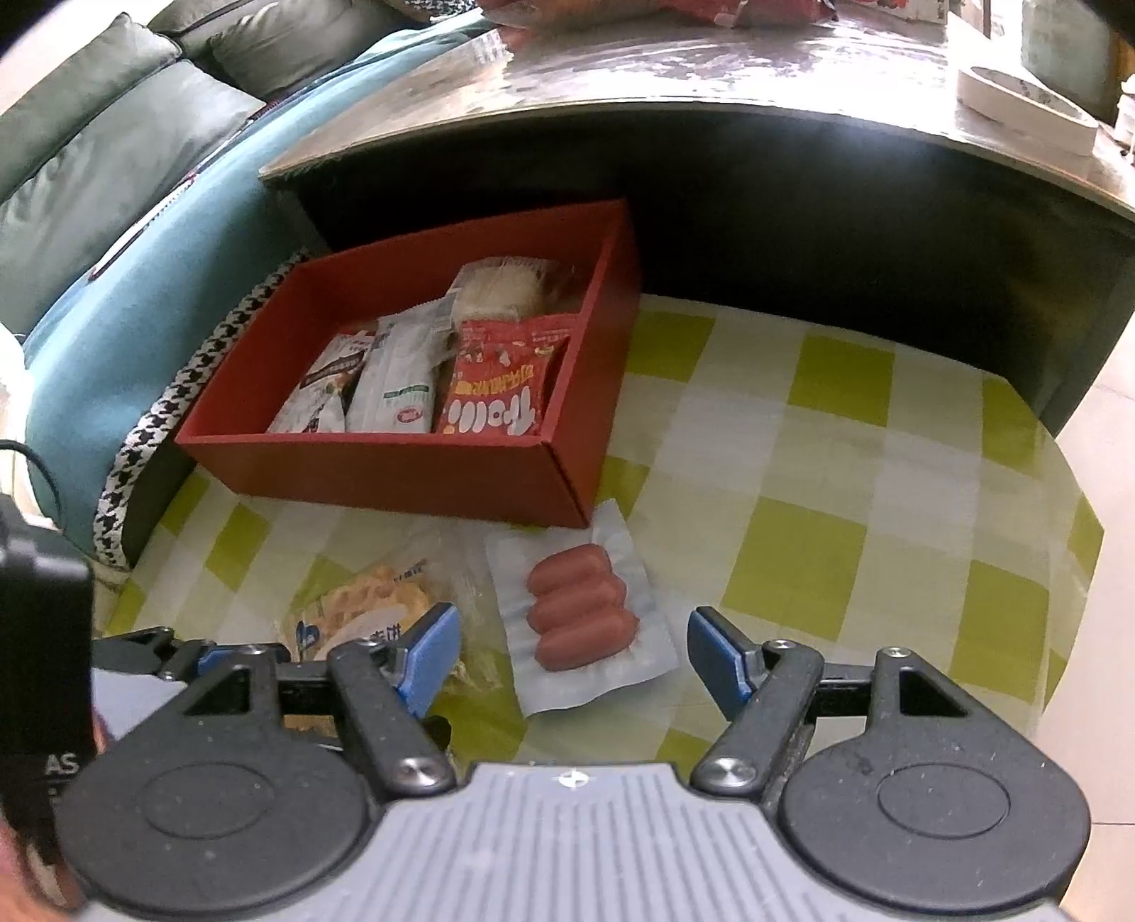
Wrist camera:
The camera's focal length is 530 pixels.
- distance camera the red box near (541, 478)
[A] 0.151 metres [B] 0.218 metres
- B
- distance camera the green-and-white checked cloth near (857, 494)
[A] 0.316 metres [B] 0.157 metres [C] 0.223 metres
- C
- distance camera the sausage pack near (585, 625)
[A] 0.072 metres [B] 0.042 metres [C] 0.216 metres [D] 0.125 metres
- C
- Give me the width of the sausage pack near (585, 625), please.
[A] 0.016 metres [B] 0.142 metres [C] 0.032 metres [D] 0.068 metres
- D
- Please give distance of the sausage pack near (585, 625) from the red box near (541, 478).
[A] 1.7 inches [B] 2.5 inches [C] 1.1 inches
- B
